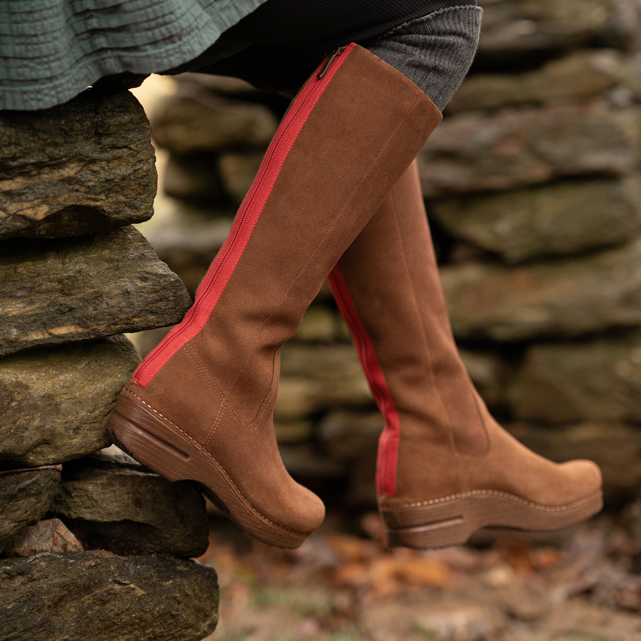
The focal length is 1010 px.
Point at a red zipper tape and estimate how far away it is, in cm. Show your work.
Position in the image: (241, 221)
Edge pixels: (143, 386), (348, 45)
Size in pixels = √((348 - 143)² + (386 - 45)²) = 398 px
Physical size ≈ 41.3 cm
Distance = focal length × physical size / size in pixels = 1010 × 41.3 / 398 = 104.8 cm
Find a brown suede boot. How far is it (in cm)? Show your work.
Position in the image: (270, 293)
Edge pixels: (193, 478), (370, 55)
Size in pixels = √((370 - 193)² + (478 - 55)²) = 459 px
Physical size ≈ 47.2 cm
Distance = focal length × physical size / size in pixels = 1010 × 47.2 / 459 = 103.9 cm
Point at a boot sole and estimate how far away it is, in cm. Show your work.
Position in the image: (477, 516)
Edge pixels: (386, 526), (602, 505)
Size in pixels = √((602 - 386)² + (526 - 505)²) = 217 px
Physical size ≈ 27.1 cm
Distance = focal length × physical size / size in pixels = 1010 × 27.1 / 217 = 126.1 cm
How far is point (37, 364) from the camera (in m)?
1.05
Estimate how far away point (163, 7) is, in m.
0.94
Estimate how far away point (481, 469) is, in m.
1.26
